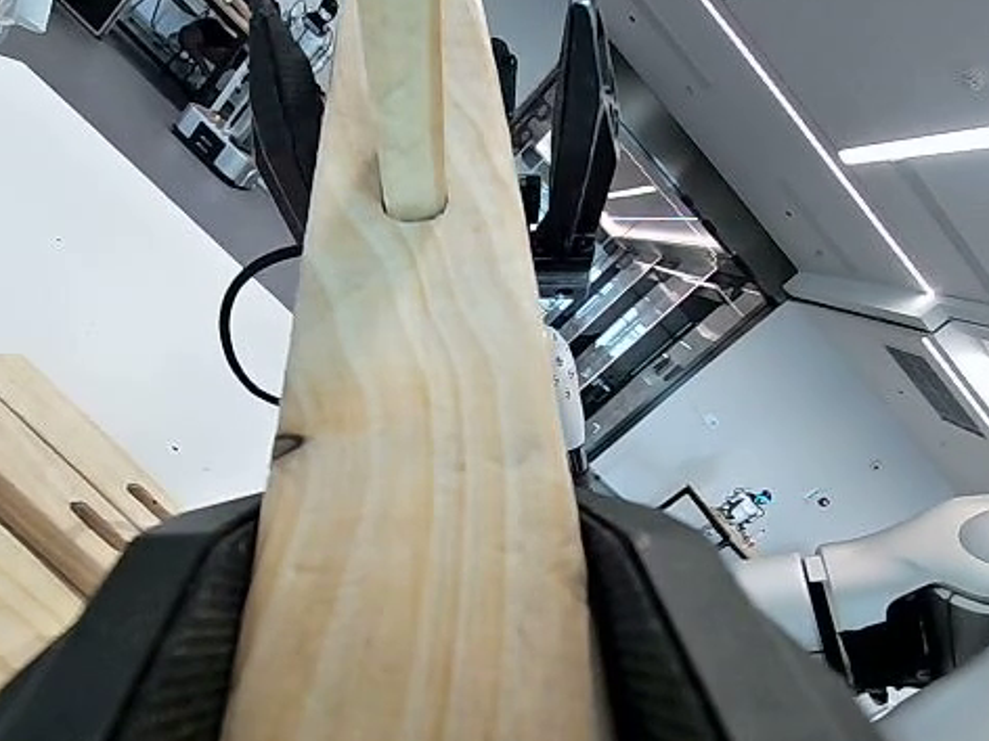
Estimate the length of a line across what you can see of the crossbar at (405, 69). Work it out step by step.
True span ≈ 1.2 cm
Opposite edges: (368, 70), (444, 68)
Apparent span = √((444 − 368)² + (70 − 68)²) = 76 px
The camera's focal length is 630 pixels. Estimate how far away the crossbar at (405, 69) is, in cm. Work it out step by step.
Depth = focal length × true span ÷ apparent span = 630 × 1.2 ÷ 76 = 9.9 cm
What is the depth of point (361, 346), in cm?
10.2
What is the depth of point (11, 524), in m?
0.27
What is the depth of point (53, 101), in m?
0.67
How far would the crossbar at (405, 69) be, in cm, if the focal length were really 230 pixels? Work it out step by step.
Depth = focal length × true span ÷ apparent span = 230 × 1.2 ÷ 76 = 3.6 cm
